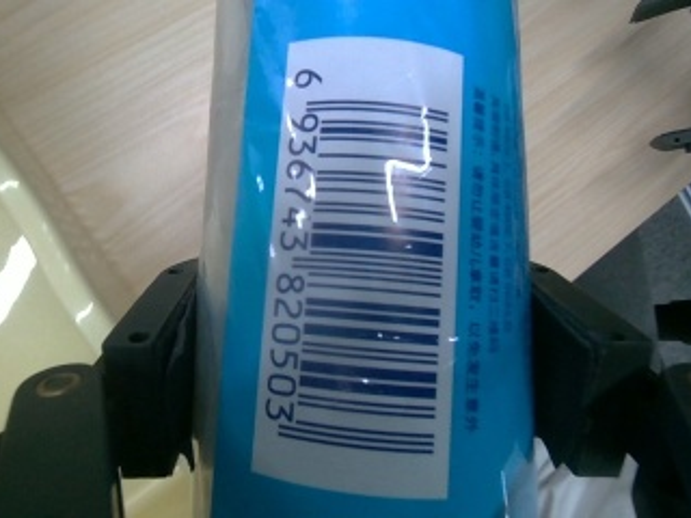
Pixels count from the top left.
Seen from the camera, the surface at (560, 24) lies at a depth of 15.0 in.
Measured from the camera, the blue tube at pixel (366, 270) is 2.6 in away.
Of the surface at (383, 305) and the surface at (9, 72), the more remote from the camera is the surface at (9, 72).
Relative to the camera, the surface at (242, 283) sits at a depth of 2.7 in.
